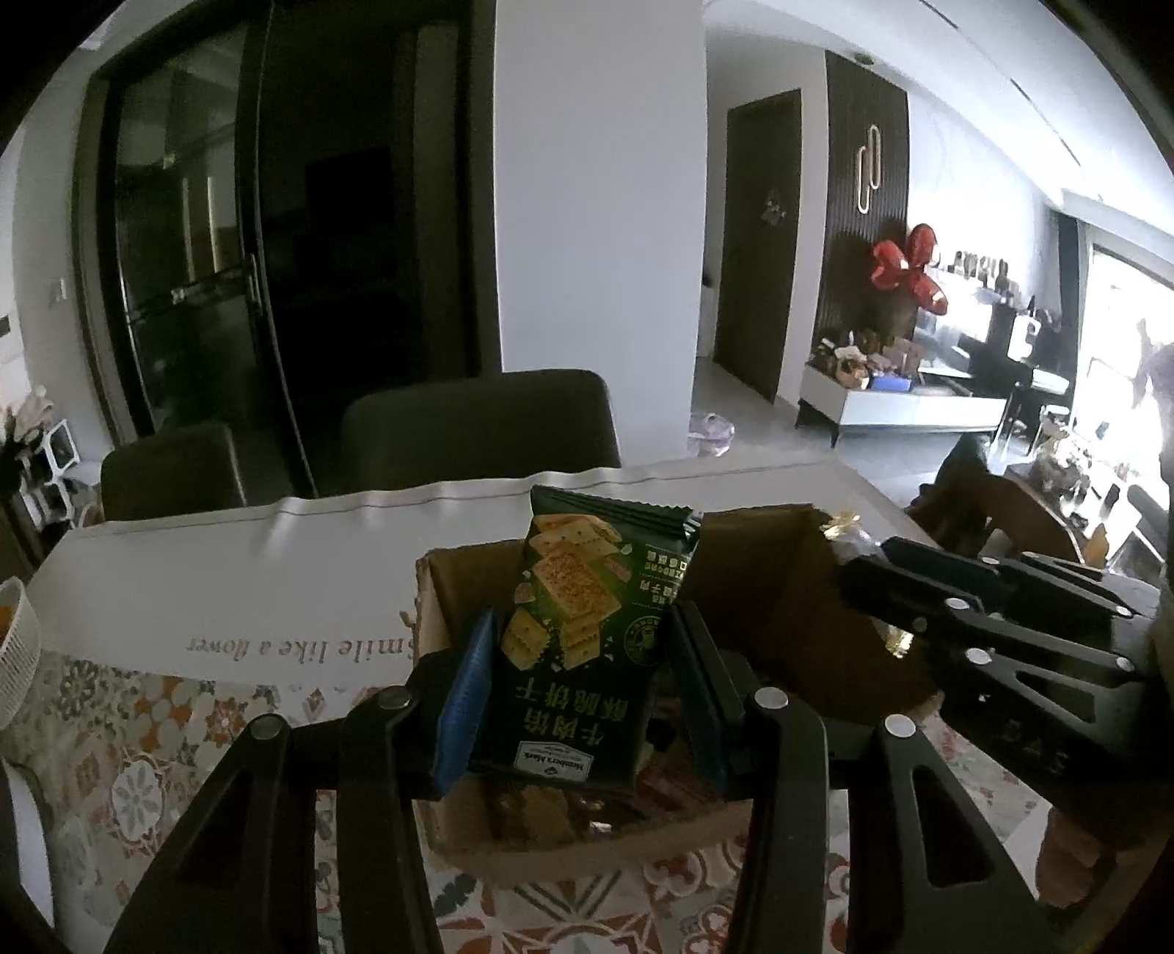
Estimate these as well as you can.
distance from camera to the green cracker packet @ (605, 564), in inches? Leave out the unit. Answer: 4.6
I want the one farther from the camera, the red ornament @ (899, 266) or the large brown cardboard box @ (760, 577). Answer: red ornament
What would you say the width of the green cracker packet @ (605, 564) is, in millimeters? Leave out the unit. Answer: 40
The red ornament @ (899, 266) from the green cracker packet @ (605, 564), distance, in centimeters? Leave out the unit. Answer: 277.5
